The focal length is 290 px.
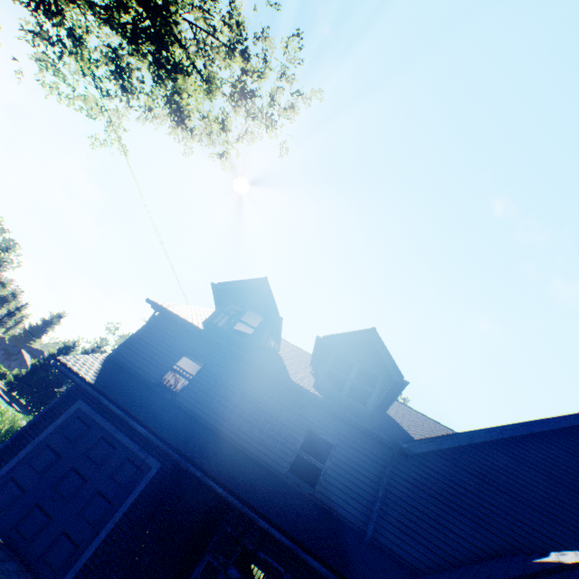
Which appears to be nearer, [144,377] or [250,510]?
[250,510]

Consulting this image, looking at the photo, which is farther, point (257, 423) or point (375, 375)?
point (375, 375)

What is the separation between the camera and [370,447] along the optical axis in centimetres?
871

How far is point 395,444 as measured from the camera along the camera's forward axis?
27.7 feet

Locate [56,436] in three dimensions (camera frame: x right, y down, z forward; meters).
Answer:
(-6.75, 4.26, 8.39)

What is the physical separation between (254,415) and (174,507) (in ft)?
9.81

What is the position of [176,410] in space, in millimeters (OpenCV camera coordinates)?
(-3444, 3693, 8852)

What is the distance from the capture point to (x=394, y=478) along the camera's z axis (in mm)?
8203

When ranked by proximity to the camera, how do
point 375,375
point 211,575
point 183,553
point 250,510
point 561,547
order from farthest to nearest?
point 211,575
point 375,375
point 561,547
point 183,553
point 250,510

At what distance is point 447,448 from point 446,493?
4.06 feet

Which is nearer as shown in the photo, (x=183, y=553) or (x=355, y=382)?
(x=183, y=553)

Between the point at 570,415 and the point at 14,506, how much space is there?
635 inches

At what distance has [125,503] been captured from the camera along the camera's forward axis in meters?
7.41

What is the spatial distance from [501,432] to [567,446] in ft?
7.69

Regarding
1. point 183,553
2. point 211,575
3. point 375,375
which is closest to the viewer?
point 183,553

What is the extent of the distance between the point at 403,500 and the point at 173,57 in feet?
66.1

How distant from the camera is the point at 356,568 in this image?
20.3 feet

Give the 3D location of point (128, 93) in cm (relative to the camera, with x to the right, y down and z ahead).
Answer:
(-493, -598, 884)

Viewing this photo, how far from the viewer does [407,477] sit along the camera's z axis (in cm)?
824

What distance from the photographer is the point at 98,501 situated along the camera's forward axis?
744 centimetres

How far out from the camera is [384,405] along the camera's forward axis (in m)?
11.2

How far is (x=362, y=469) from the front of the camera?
27.2 ft

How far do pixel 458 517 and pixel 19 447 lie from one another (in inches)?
478
